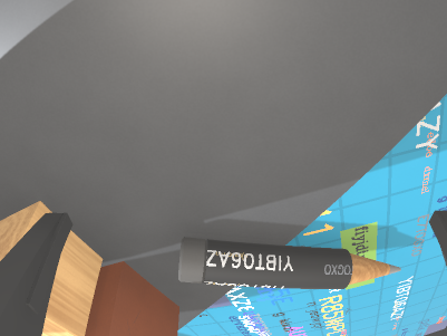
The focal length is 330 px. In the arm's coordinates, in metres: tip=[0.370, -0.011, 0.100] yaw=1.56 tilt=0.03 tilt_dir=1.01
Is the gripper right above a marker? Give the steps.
Marker: pixel (274, 265)
Going straight down, the gripper lands at: (250, 160)
Error right in the picture ≈ 0.009 m
Error up in the picture ≈ -0.041 m
Picture right, in the arm's axes = (cos(yaw), sin(yaw)) = (cos(1.56), sin(1.56)) = (0.011, 1.000)
Picture up, in the arm's axes = (-sin(yaw), cos(yaw)) = (-1.000, 0.011)
Move = error right · picture right + error up · picture up = 0.009 · (0.011, 1.000) + (-0.041) · (-1.000, 0.011) = (0.041, 0.009) m
New position = tip + move = (0.370, -0.011) + (0.041, 0.009) = (0.411, -0.002) m
Length of the move = √(0.041² + 0.009²) = 0.042 m
Lined up (within 0.02 m)? 0.042 ≥ 0.02, so no
